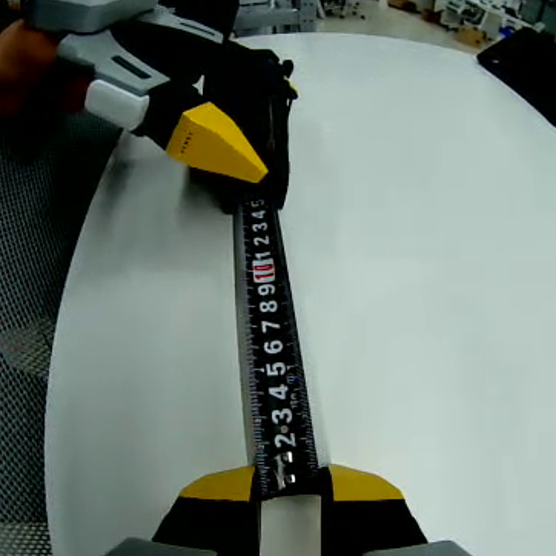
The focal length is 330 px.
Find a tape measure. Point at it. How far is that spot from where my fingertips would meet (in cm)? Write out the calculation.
Where the fingertips would meet: at (301, 453), depth ≈ 12.5 cm
Tape measure: at (274, 377), depth ≈ 12.1 cm
Ahead = object depth − fingertip depth = 12.1 − 12.5 = -0.4 cm
Right of the fingertips ≈ -1.1 cm
Down from the fingertips ≈ -3.4 cm
Distance = √(ahead² + right² + down²) = √((-0.4)² + (-1.1)² + (-3.4)²) = 3.6 cm
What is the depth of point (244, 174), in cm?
15.0
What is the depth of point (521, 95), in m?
0.315
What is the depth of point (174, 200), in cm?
20.0
